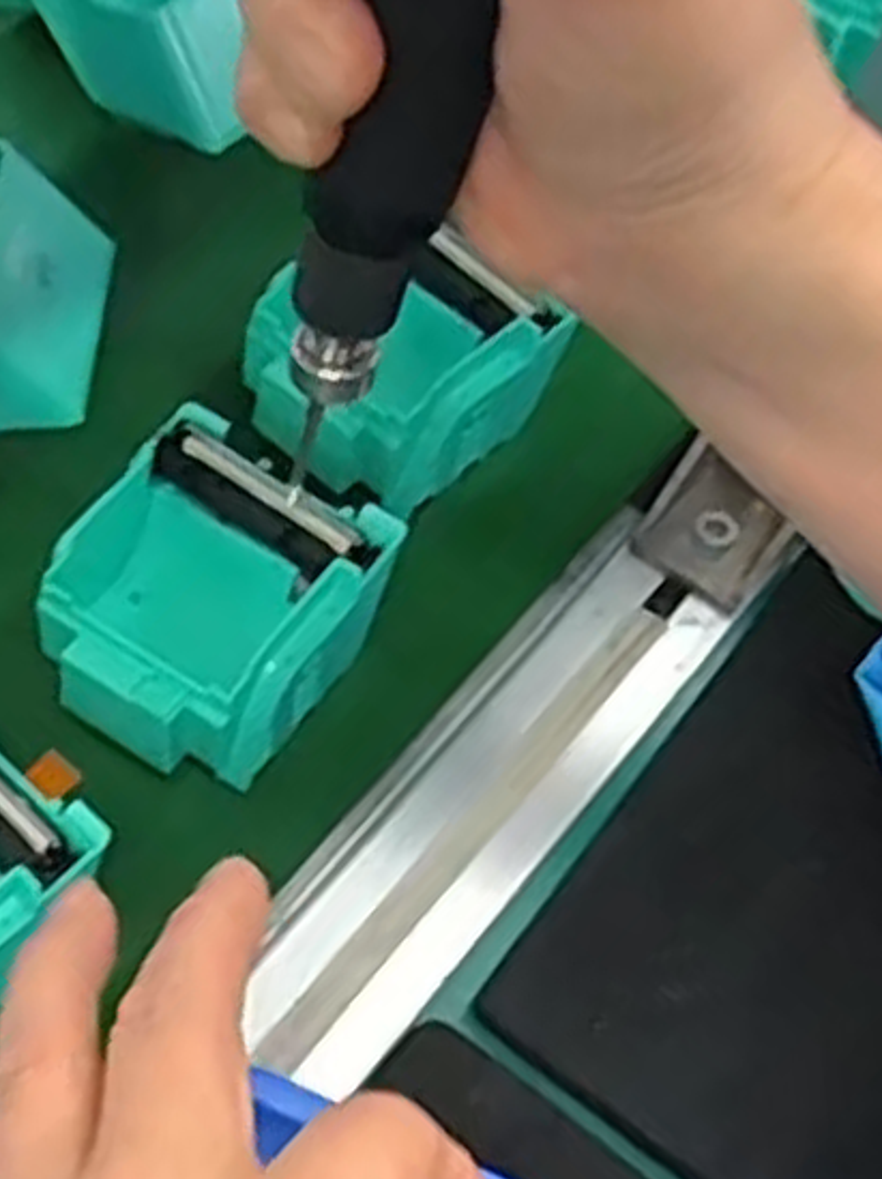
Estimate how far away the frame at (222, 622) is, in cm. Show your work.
Endpoints: (308, 491), (131, 755)
Actual span ≈ 8.6 cm
Apparent span = √((308 − 131)² + (755 − 491)²) = 318 px
Focal length ≈ 1420 px
Depth = focal length × actual span / apparent span = 1420 × 8.6 / 318 = 38.4 cm
